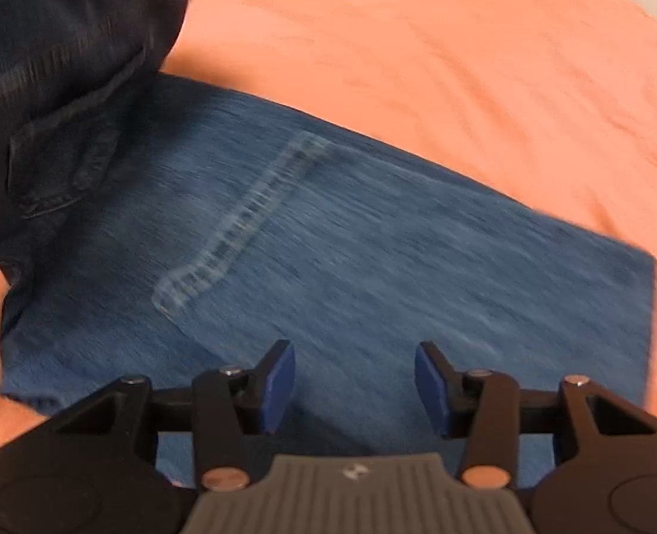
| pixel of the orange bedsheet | 481,53 |
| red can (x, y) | Not in view |
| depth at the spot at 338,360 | 21.4 cm |
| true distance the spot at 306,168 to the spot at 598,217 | 20.8 cm |
